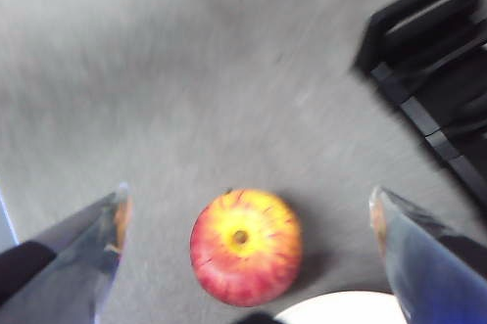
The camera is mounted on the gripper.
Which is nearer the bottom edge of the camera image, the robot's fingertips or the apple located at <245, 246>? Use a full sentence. The apple located at <245, 246> is closer to the bottom edge than the robot's fingertips.
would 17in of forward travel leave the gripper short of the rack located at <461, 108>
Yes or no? no
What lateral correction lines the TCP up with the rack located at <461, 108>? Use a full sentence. The lateral shift required before the jaws line up with the rack located at <461, 108> is 6.1in to the right.
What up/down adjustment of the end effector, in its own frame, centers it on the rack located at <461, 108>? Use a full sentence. The TCP, moving up or down in the gripper frame to center on the rack located at <461, 108>, needs to go 1.6in down.
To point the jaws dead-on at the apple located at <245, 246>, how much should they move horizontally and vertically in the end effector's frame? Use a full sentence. To line the gripper up with the apple located at <245, 246> in its own frame, it should move 0.2in to the left and 3.5in down.
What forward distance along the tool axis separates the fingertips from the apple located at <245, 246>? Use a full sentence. The approach depth from the fingertips to the apple located at <245, 246> is about 3.7in.
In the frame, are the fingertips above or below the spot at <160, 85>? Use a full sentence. In the frame, the fingertips are below the spot at <160, 85>.
